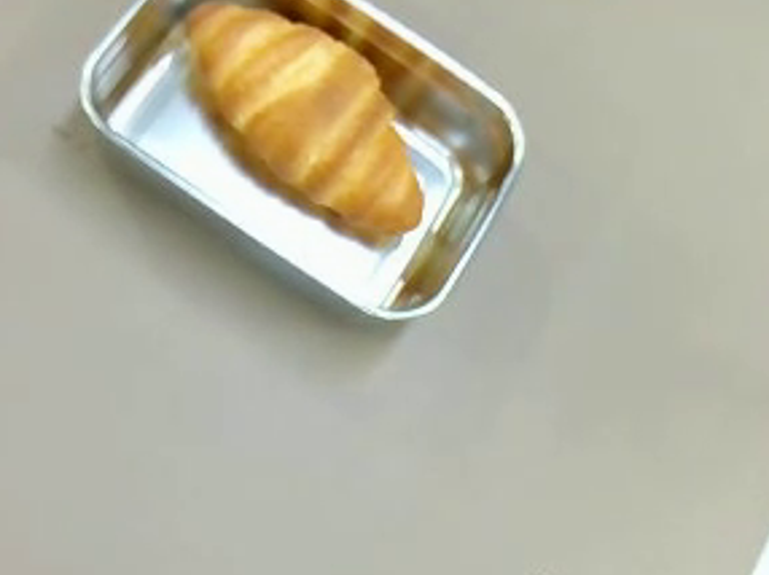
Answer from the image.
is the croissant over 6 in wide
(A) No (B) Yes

(A) No

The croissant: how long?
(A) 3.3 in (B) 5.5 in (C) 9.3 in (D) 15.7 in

(B) 5.5 in

